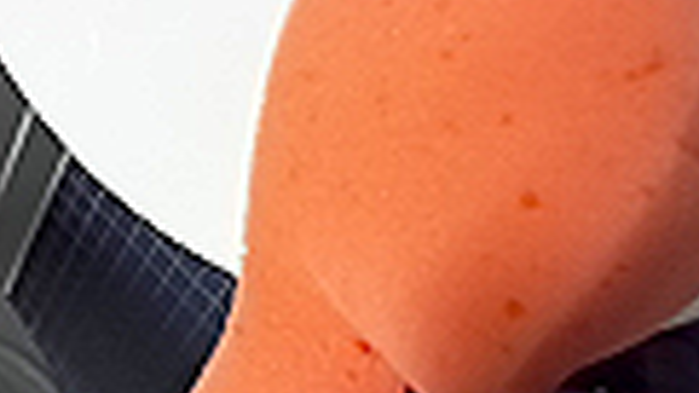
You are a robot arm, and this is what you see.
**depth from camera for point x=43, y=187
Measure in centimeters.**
Point x=43, y=187 sits about 101.1 cm away.

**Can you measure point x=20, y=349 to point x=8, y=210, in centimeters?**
Around 27.2 cm, point to point.

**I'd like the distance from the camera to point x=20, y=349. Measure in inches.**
It's roughly 35.2 in from the lens.

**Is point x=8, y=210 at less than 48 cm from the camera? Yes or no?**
No.

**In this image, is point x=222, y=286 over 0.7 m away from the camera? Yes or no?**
Yes.

